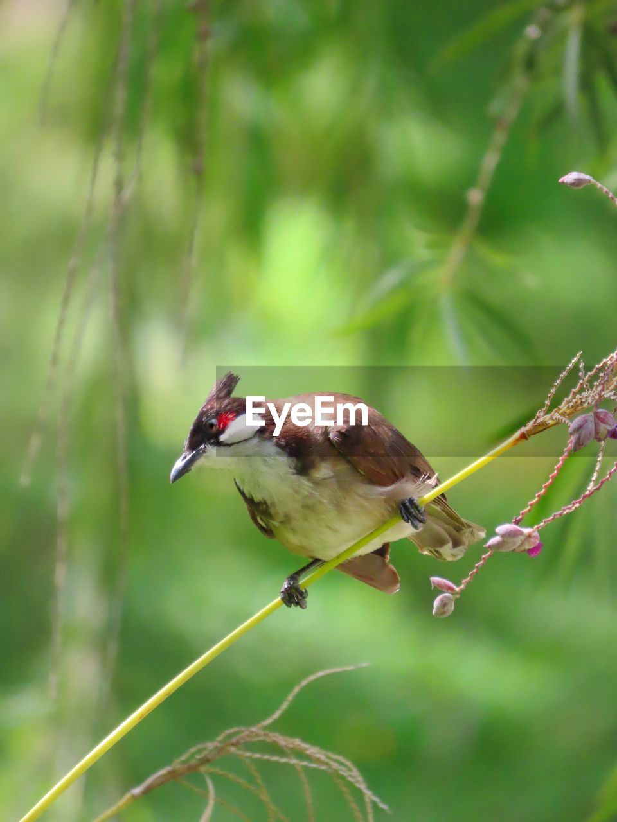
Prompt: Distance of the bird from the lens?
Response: 67.7 cm

